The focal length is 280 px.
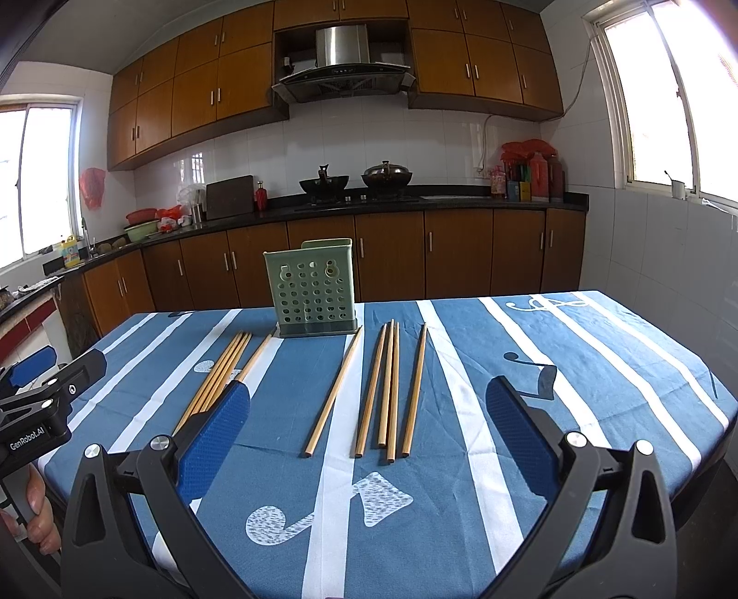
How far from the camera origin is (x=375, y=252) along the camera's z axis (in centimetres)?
154.6

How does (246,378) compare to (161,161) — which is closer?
(246,378)

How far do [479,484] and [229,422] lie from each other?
0.204m

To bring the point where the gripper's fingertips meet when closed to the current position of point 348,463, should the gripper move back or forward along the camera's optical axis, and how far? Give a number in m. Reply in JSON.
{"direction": "forward", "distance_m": 0.093}

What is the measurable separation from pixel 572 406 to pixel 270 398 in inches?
13.85

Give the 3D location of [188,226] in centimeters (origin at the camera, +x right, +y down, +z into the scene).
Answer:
(-133.4, -53.6, 175.4)

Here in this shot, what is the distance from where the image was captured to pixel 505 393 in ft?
0.307

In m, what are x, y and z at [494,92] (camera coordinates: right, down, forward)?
(0.816, -1.343, 1.350)

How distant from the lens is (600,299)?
503 millimetres

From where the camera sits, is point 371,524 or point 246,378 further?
point 246,378

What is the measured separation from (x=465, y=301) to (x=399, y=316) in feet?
0.490

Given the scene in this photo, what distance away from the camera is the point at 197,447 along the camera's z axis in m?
0.065

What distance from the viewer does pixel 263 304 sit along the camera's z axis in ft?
5.414

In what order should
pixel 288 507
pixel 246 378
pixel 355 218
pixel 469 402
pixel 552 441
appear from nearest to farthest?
pixel 552 441 → pixel 288 507 → pixel 469 402 → pixel 246 378 → pixel 355 218

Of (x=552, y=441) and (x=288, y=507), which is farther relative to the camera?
(x=288, y=507)

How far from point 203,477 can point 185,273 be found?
1892 millimetres

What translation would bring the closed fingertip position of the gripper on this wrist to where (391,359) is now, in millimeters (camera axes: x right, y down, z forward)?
(29, 43, 243)

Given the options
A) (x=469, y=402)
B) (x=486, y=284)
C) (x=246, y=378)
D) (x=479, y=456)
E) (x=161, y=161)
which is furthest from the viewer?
(x=161, y=161)

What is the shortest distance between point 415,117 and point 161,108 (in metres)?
1.918

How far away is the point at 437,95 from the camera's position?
55.64 inches

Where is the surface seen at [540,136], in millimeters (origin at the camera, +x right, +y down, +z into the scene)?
(1407, -1337, 1742)

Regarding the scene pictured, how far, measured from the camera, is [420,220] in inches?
58.26

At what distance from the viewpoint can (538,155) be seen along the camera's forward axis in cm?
149.0

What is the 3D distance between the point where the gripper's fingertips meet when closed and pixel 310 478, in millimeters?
149

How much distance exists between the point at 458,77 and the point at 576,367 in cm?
182.7

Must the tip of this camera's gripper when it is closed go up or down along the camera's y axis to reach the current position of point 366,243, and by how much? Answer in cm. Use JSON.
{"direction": "up", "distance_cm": 34.1}

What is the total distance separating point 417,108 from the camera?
172.0 cm
